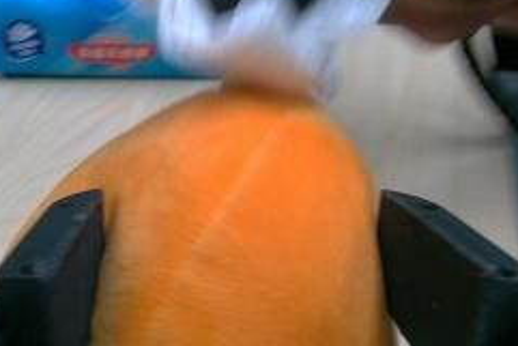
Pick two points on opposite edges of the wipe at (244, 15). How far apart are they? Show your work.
Real size: about 5.5 cm
Edge pixels: (157, 15), (379, 15)
Apparent size = 379 - 157 = 222 px
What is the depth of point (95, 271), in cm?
8.4
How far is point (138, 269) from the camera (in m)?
0.081
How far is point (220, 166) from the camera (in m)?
0.086
